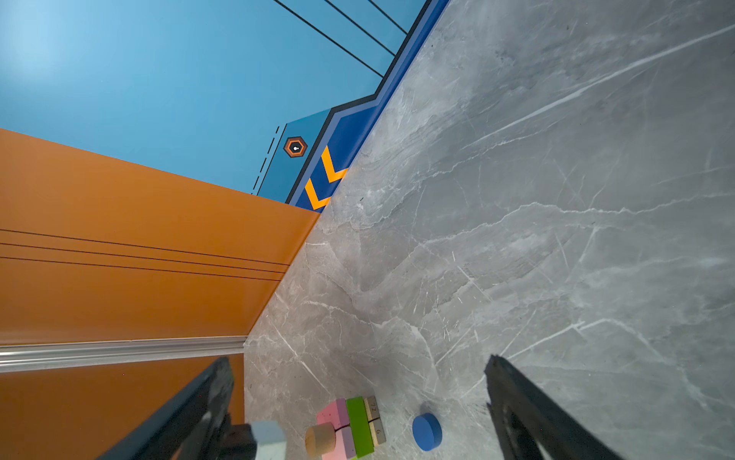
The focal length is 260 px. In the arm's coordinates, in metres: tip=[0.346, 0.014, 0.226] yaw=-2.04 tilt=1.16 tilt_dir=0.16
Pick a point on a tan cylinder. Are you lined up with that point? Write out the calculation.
Tan cylinder: at (320, 436)
Going straight down, the gripper lands at: (563, 344)
Offset right in the picture ≈ -0.258 m
Offset up in the picture ≈ -0.105 m
Picture right, in the arm's axes = (cos(yaw), sin(yaw)) = (cos(-2.04), sin(-2.04)) = (-0.452, -0.892)
Picture up, in the arm's axes = (-sin(yaw), cos(yaw)) = (0.892, -0.452)
Move = offset right × picture right + offset up × picture up = -0.258 × (-0.452, -0.892) + (-0.105) × (0.892, -0.452) = (0.023, 0.278) m
Goal = tip + move = (0.346, 0.014) + (0.023, 0.278) = (0.369, 0.292) m
Length of the move = √(0.023² + 0.278²) = 0.279 m
Lined up (within 0.02 m)? 0.279 ≥ 0.02, so no
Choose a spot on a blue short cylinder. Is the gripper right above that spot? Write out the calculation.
Blue short cylinder: at (427, 428)
Going straight down, the gripper lands at: (563, 344)
Offset right in the picture ≈ -0.142 m
Offset up in the picture ≈ -0.083 m
Picture right, in the arm's axes = (cos(yaw), sin(yaw)) = (cos(-2.04), sin(-2.04)) = (-0.452, -0.892)
Picture up, in the arm's axes = (-sin(yaw), cos(yaw)) = (0.892, -0.452)
Move = offset right × picture right + offset up × picture up = -0.142 × (-0.452, -0.892) + (-0.083) × (0.892, -0.452) = (-0.010, 0.164) m
Goal = tip + move = (0.346, 0.014) + (-0.010, 0.164) = (0.336, 0.178) m
Length of the move = √((-0.010)² + 0.164²) = 0.164 m
Lined up (within 0.02 m)? 0.164 ≥ 0.02, so no
